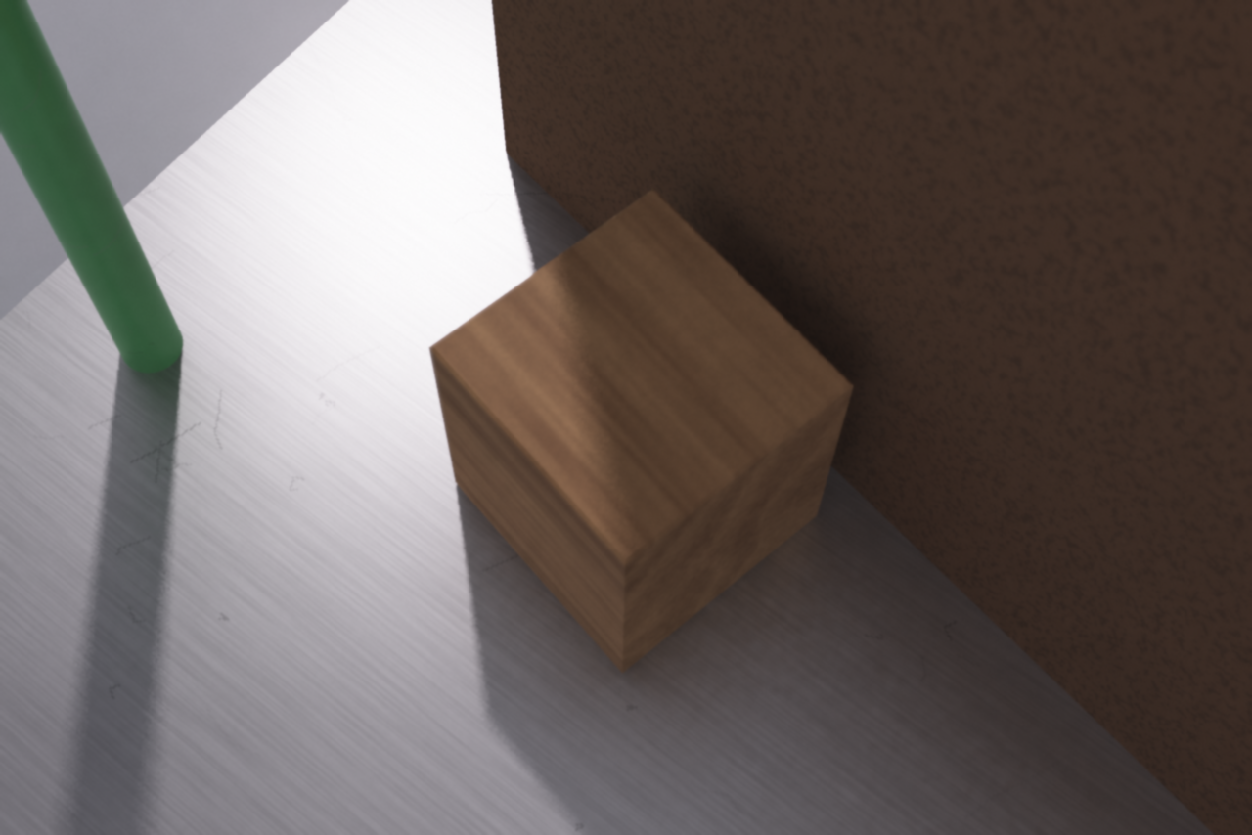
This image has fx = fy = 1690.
Tell me how far it is between the spot at pixel (713, 359) and the block at (639, 424).
1.6 centimeters
depth from camera for the spot at pixel (713, 359)
25.2 centimeters
For this image, determine the depth of the spot at pixel (1151, 736).
26.7 centimeters
